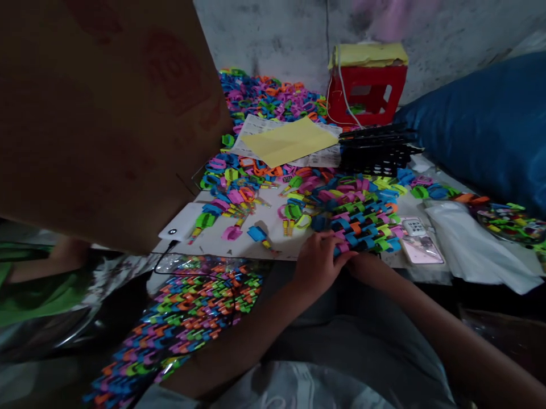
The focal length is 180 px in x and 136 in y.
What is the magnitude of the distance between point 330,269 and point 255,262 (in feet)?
1.672

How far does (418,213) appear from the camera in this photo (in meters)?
0.444

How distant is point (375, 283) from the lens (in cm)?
27.1

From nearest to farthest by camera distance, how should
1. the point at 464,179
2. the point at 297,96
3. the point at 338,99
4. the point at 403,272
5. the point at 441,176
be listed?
the point at 403,272
the point at 464,179
the point at 441,176
the point at 338,99
the point at 297,96

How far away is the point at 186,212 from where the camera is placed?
1.786 feet

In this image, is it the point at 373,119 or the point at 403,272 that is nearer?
the point at 403,272

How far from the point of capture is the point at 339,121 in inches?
29.96

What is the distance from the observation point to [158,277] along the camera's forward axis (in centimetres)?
84.1

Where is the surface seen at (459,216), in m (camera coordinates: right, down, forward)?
(0.488, 0.043, 0.392)

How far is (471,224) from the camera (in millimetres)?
374

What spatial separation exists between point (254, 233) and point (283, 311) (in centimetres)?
23.1

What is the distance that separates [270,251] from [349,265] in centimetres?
18.9

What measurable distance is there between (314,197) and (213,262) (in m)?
0.544

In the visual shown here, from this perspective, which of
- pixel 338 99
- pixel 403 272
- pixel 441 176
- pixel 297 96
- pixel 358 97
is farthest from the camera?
pixel 358 97

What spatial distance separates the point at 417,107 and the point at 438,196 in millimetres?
494

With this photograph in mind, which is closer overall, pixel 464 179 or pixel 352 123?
pixel 464 179

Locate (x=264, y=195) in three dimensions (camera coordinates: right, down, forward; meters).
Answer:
(-0.023, -0.037, 0.591)

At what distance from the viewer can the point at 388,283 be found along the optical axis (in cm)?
24.9

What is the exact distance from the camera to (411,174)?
0.545 metres

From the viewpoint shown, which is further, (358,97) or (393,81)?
(358,97)

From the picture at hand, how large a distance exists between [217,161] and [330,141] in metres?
0.420

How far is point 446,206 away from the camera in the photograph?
0.413 m

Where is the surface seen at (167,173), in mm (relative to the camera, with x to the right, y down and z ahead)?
(-248, -100, 481)
